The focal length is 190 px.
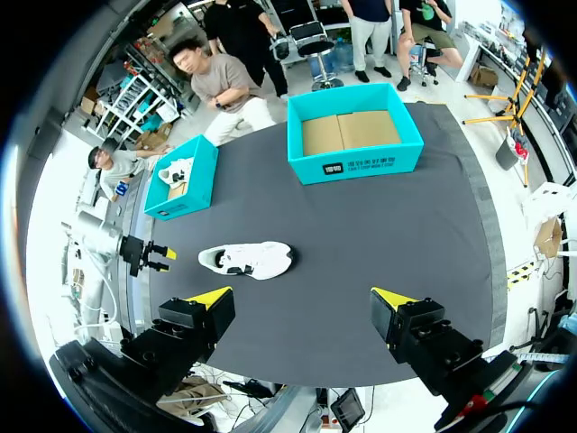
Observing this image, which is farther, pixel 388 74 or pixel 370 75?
pixel 370 75

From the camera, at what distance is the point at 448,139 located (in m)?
0.502

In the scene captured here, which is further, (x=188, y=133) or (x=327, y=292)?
(x=188, y=133)

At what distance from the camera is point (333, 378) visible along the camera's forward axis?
0.417m

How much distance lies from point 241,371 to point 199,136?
3.084 ft

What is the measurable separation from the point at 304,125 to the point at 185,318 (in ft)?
2.441

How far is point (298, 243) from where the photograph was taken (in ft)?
1.847

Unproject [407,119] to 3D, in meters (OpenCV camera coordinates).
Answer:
(0.313, -0.305, 0.440)

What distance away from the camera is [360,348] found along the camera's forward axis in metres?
0.428

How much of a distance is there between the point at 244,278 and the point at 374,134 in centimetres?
66.3

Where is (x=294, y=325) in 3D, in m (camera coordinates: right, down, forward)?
(-0.025, 0.303, 0.498)

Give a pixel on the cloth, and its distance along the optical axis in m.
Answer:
(361,235), 0.517 m

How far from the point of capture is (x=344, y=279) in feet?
1.633

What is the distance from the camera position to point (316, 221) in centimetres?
56.5

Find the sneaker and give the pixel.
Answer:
(246, 260)

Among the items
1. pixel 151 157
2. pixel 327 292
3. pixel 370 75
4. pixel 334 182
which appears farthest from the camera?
pixel 370 75

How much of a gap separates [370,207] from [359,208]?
0.117 ft

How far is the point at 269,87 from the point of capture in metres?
2.068

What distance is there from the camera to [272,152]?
690mm
